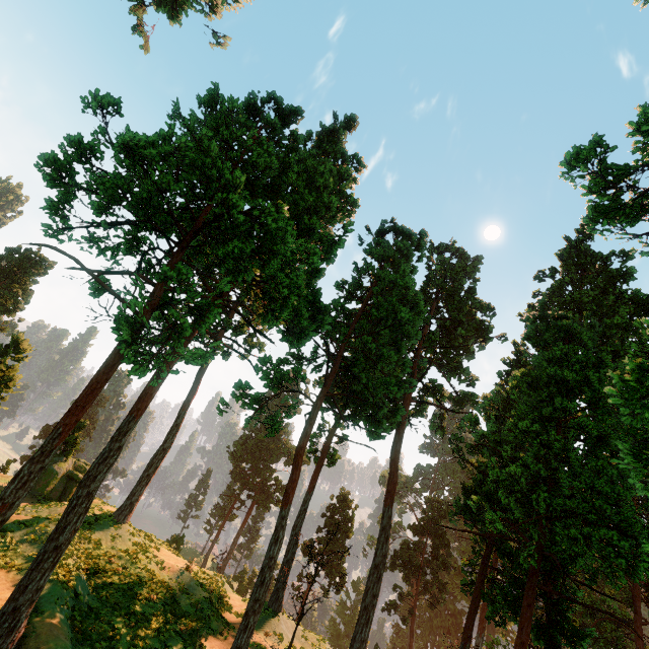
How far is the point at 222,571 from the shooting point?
56.1m

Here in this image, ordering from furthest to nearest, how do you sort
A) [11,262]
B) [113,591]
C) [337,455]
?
[11,262]
[337,455]
[113,591]

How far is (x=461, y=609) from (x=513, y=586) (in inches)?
2556

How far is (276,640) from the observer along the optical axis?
20.7 meters

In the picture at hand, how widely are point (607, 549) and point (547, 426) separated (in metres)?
5.44

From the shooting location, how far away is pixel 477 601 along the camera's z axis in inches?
748

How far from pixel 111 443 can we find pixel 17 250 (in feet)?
157

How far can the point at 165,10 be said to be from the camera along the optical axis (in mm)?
25422

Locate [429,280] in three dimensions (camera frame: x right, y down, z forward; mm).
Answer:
(12028, -5055, 37188)

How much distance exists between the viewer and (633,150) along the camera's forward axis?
843cm

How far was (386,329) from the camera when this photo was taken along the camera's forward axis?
72.1 feet

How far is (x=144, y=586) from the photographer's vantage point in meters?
16.8

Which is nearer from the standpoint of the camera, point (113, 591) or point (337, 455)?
point (113, 591)

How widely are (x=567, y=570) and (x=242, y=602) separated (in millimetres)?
20380

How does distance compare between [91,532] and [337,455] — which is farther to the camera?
[337,455]

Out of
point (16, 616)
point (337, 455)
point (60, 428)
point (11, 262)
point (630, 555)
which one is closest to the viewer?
point (60, 428)

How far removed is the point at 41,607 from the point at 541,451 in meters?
20.9

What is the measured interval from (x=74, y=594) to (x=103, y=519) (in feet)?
22.8

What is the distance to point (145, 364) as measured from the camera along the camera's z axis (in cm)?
988

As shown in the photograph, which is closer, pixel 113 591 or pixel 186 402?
pixel 113 591

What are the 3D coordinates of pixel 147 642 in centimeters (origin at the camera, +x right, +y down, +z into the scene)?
(-768, 1379, 1408)

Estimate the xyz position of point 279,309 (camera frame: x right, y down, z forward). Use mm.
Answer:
(-2134, -695, 15344)

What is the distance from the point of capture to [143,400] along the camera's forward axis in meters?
14.4
